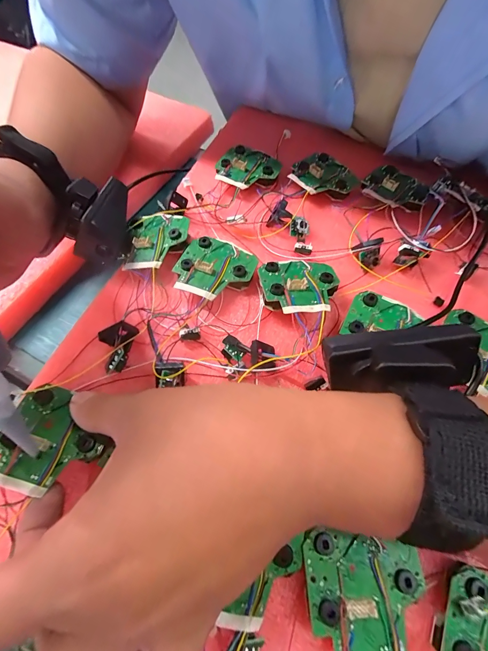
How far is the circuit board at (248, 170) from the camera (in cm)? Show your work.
Endpoints: (220, 157), (275, 180)
True size ≈ 5.3 cm
Apparent size = sqrt((275 - 220)^2 + (180 - 157)^2) = 60 px
Focal length ≈ 310 px
Depth = focal length * true size / apparent size = 310 * 5.3 / 60 = 27.4 cm
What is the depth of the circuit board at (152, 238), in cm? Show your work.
Endpoints: (122, 268), (189, 219)
True size ≈ 6.2 cm
Apparent size = sqrt((189 - 122)^2 + (268 - 219)^2) = 83 px
Depth = focal length * true size / apparent size = 310 * 6.2 / 83 = 23.2 cm
